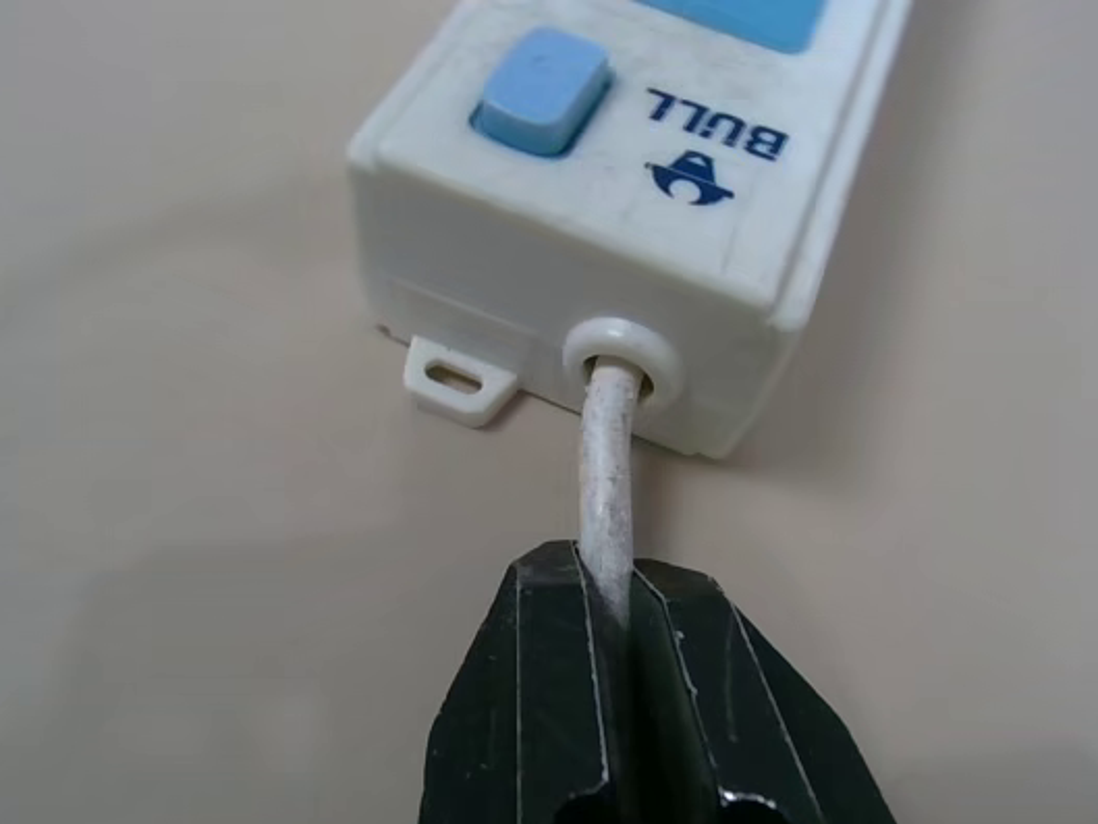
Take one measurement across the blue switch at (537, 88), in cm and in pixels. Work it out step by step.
Actual size ≈ 1.4 cm
Endpoints: (497, 68), (590, 114)
Apparent size = √((590 − 497)² + (114 − 68)²) = 104 px
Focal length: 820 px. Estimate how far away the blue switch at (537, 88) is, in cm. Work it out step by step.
Distance = focal length × actual size / apparent size = 820 × 1.4 / 104 = 11.0 cm
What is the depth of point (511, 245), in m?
0.11
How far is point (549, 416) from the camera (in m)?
0.13
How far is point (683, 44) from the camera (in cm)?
12.2
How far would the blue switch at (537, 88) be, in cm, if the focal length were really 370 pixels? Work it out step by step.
Distance = focal length × actual size / apparent size = 370 × 1.4 / 104 = 5.0 cm
